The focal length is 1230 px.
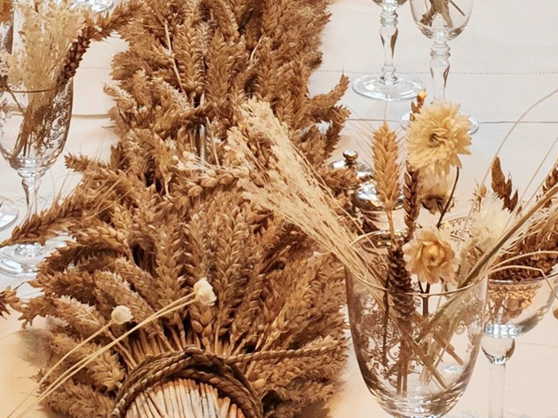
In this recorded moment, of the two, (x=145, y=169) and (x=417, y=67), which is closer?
(x=145, y=169)

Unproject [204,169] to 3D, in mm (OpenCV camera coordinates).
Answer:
(-70, -38, 1164)

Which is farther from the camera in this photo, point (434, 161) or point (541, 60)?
point (541, 60)

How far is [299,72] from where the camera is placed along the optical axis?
1.38 meters

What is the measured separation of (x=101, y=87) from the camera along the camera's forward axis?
171 cm

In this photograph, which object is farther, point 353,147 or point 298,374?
point 353,147

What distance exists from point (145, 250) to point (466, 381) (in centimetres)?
39

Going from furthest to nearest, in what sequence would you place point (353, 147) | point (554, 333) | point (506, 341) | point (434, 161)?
point (353, 147)
point (554, 333)
point (506, 341)
point (434, 161)

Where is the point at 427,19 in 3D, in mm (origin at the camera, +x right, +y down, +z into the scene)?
(185, -236, 1550)

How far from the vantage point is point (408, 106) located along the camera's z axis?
1715 mm

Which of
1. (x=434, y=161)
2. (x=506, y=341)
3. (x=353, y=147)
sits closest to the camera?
(x=434, y=161)

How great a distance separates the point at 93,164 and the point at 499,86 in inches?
28.3

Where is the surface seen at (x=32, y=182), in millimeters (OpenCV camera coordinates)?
(-254, -28, 1256)

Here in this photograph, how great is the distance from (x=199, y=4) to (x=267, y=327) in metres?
0.72

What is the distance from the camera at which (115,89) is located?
1.52 m

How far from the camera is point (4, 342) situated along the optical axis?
1175 mm

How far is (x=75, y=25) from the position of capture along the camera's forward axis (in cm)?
118

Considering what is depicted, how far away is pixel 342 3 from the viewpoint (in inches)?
80.6

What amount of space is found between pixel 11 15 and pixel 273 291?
0.41 metres

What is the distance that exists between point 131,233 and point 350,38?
34.5 inches

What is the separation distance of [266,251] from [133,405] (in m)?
0.23

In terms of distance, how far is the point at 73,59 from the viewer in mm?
1167

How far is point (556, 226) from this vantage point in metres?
0.95
